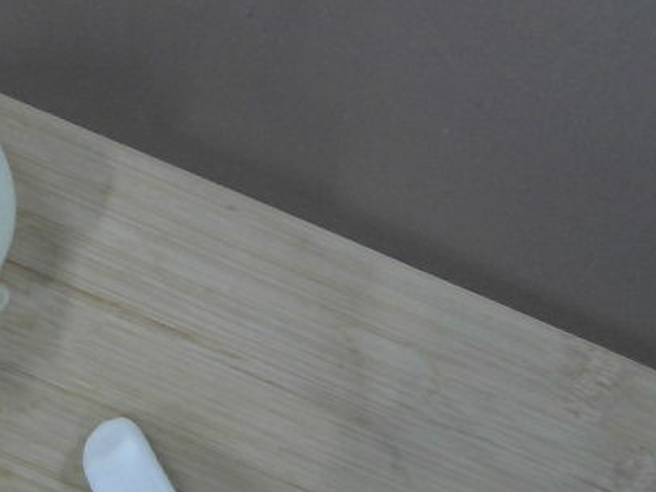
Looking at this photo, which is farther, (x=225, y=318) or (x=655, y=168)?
(x=655, y=168)

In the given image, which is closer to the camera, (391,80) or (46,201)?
(46,201)

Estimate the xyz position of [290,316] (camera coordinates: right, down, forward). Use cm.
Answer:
(-1.0, 1.8, 19.6)

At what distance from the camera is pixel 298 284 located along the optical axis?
0.641 feet

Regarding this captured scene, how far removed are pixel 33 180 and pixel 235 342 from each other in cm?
6.6

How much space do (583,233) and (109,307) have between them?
130 mm

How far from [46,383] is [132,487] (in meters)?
0.035

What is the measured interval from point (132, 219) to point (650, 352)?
0.484ft

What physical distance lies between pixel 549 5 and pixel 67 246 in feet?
0.473

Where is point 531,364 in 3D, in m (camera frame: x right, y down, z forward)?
(0.053, 0.031, 0.203)

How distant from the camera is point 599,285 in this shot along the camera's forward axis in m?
0.218

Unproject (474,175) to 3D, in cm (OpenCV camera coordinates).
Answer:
(4.0, -1.9, 21.3)

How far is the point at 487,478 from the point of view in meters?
0.203

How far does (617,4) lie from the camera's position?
21.5 cm

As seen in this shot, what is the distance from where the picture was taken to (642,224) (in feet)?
0.717

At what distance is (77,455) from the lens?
0.627 ft

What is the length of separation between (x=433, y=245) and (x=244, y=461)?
0.078 m

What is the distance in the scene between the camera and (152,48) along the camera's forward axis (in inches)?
7.93

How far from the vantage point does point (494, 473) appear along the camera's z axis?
0.668 feet

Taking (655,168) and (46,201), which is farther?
(655,168)

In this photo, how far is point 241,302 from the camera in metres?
0.194
